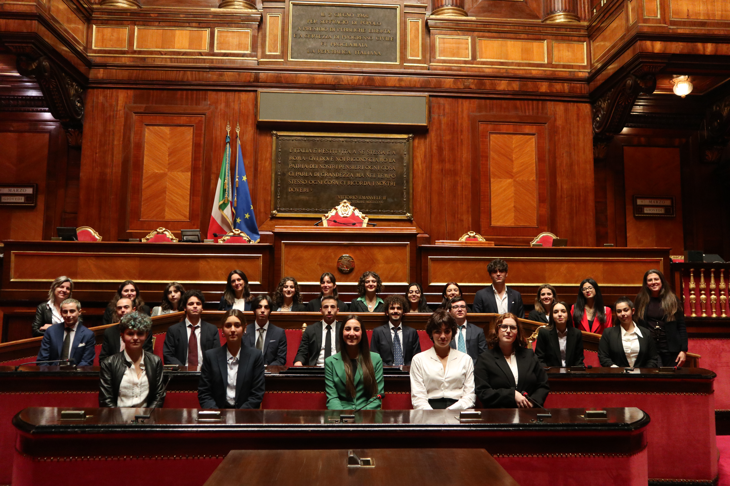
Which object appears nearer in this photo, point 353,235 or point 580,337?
point 580,337

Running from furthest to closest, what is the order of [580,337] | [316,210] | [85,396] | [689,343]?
[316,210] → [689,343] → [580,337] → [85,396]

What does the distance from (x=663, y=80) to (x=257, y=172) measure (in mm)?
6086

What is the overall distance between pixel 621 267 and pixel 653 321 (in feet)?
7.42

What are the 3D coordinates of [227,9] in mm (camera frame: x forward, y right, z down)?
(8805, -2088, -3553)

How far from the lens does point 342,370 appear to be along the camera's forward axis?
3.37 metres

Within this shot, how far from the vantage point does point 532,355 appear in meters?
3.43

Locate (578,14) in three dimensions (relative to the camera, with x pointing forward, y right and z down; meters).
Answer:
(9.30, 3.43, -3.68)

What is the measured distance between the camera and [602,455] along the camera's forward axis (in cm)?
258

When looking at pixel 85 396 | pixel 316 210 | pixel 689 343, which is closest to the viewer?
pixel 85 396

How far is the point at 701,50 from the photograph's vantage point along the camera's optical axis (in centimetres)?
730

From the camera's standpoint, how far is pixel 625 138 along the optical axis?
959 cm

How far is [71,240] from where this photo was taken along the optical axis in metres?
6.81

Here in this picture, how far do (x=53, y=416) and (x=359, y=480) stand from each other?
5.22ft

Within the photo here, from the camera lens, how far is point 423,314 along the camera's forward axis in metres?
5.03

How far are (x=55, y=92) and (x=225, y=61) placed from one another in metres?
2.37

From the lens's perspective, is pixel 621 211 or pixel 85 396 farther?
pixel 621 211

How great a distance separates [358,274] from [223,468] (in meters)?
4.76

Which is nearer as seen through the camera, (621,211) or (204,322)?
(204,322)

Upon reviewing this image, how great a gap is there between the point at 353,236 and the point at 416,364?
3375mm

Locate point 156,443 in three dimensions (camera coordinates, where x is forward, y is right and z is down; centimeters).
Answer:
(250, -90, 87)

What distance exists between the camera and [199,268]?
6594 millimetres

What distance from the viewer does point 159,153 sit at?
859 cm
